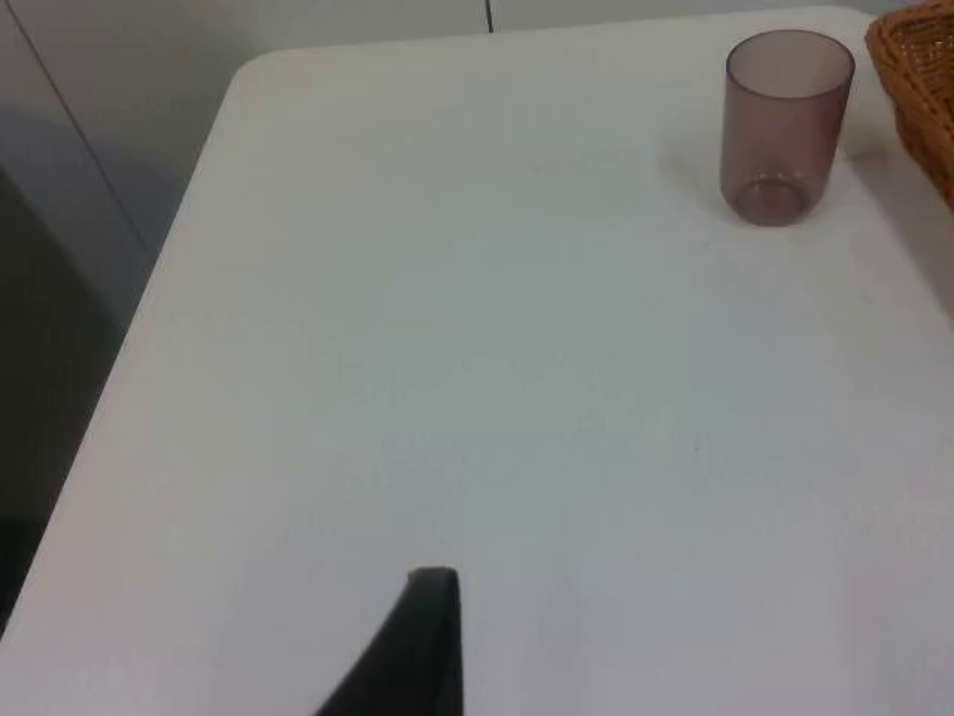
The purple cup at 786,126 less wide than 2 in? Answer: no
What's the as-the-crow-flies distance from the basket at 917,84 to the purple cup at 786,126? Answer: around 9.1 cm
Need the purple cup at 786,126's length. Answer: around 11.1 cm
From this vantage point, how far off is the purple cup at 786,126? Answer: around 50.8 cm
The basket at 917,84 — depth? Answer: around 53.1 cm
